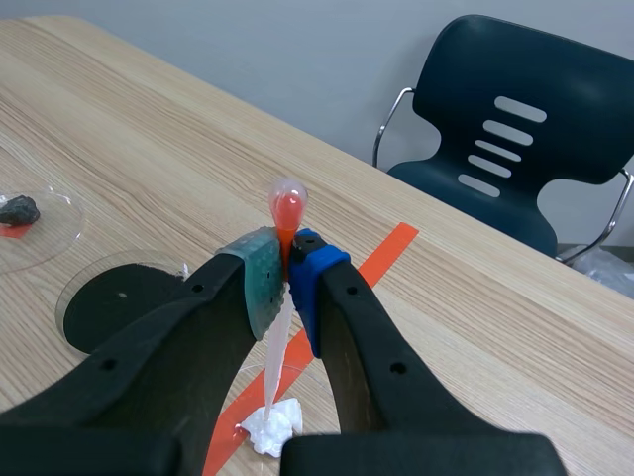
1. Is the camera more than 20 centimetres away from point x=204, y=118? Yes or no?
Yes.
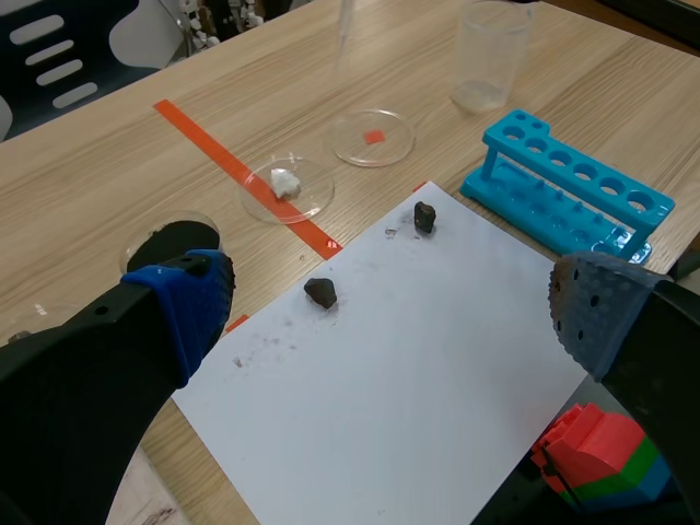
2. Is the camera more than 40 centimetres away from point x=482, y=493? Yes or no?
No.
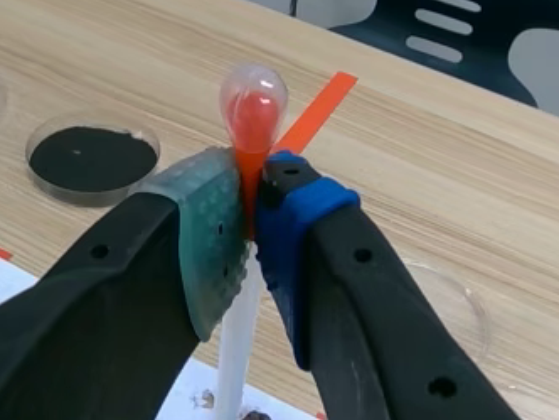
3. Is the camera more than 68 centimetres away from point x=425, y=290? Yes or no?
No.
